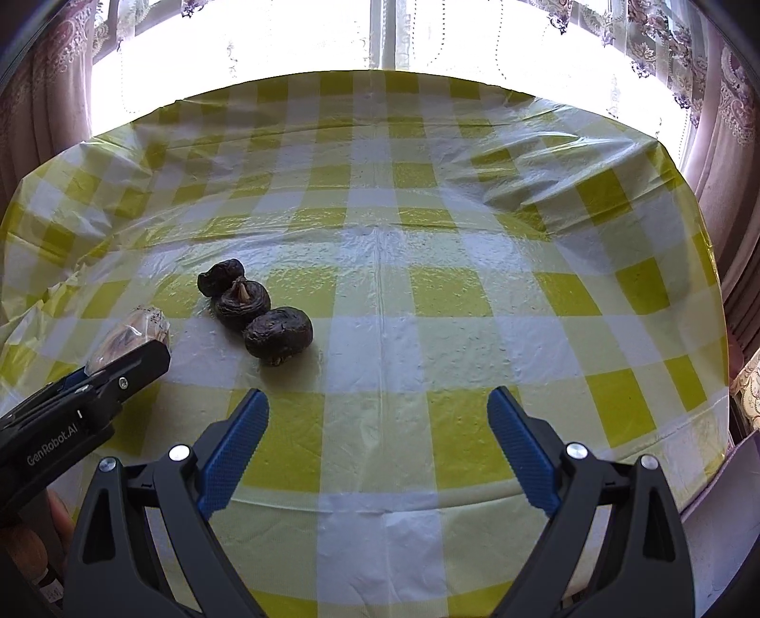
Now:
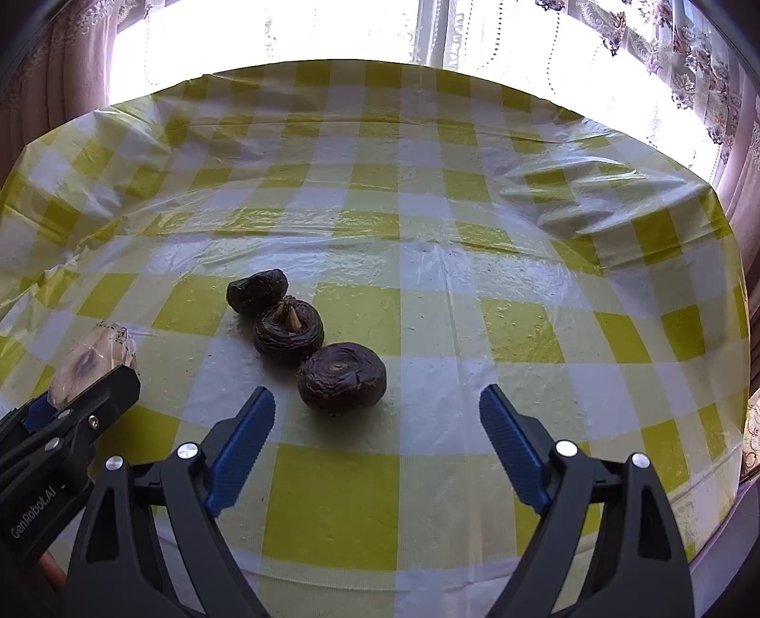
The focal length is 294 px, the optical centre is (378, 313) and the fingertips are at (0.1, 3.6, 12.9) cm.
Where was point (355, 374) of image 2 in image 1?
[281, 323]
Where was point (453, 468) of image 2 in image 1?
[370, 403]
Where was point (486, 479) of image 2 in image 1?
[403, 414]
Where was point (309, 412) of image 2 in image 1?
[258, 365]
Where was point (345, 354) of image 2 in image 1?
[280, 314]
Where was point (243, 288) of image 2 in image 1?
[208, 275]
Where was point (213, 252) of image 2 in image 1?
[190, 255]
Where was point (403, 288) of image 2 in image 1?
[341, 266]
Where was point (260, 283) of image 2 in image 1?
[219, 269]
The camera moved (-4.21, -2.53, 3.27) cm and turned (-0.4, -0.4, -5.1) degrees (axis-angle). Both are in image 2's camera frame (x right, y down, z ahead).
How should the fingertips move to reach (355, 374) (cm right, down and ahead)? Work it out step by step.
Match in image 1: (281, 323)
Lens distortion: small
With the camera's turn undone = (281, 323) rotated by (0.4, 0.4, 5.1) degrees = (283, 312)
Shift in x = 283 - 355 = -72 px
Pixels from centre = 283 - 378 = -95 px
Depth = (focal length · move right - pixels from centre · move ahead) / shift = (294 · (-4.21) - (-95) · 3.27) / (-72) = (-1237.74 - (-310.65)) / (-72) = -927.09 / (-72) = 12.9 cm
Right of the camera = (x - centre x) · depth / focal length = (355 - 378) · 12.9 / 294 = -1.0 cm
Down from the camera = (y - centre y) · depth / focal length = (374 - 313) · 12.9 / 294 = 2.7 cm
Offset = (right, down, depth) - fingertips = (-1.0, 2.7, 12.9) - (0.1, 3.6, 12.9) = (-1.1, -0.9, 0.0) cm
Is that point where the fingertips would close? yes
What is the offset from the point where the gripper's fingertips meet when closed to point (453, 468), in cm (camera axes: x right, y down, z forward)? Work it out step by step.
Match in image 1: (370, 403)
Lens distortion: too large to triangulate
Depth ≈ 12.1 cm
Right of the camera ≈ 3.5 cm
Down from the camera ≈ 7.2 cm
Offset = (right, down, depth) - fingertips = (3.5, 7.2, 12.1) - (0.1, 3.6, 12.9) = (3.4, 3.6, -0.8) cm
Is that point where the fingertips would close? no
